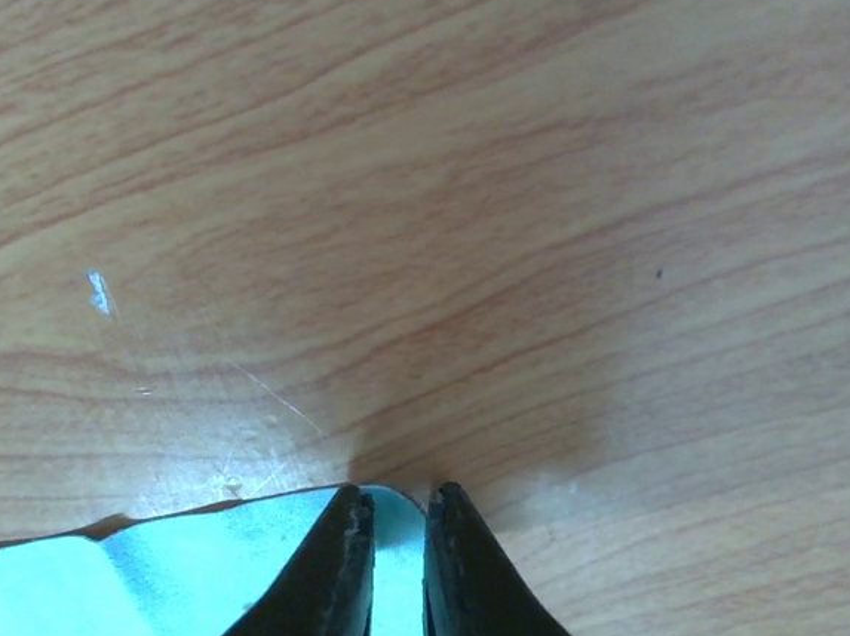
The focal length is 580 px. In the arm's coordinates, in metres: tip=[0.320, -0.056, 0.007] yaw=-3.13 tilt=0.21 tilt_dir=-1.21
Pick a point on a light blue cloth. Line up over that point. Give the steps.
Light blue cloth: at (147, 595)
Going straight down, the gripper lands at: (398, 503)
Gap right in the picture ~ -0.047 m
Gap up in the picture ~ -0.021 m
Picture right, in the arm's axes = (cos(yaw), sin(yaw)) = (cos(-3.13), sin(-3.13)) = (-1.000, -0.012)
Picture up, in the arm's axes = (-sin(yaw), cos(yaw)) = (0.012, -1.000)
Move = gap right * picture right + gap up * picture up = -0.047 * (-1.000, -0.012) + (-0.021) * (0.012, -1.000) = (0.047, 0.022) m
Goal = tip + move = (0.320, -0.056) + (0.047, 0.022) = (0.367, -0.034) m
Length of the move = sqrt(0.047**2 + 0.022**2) = 0.052 m
Lined up already (within 0.02 m)? 0.052 >= 0.02, so no
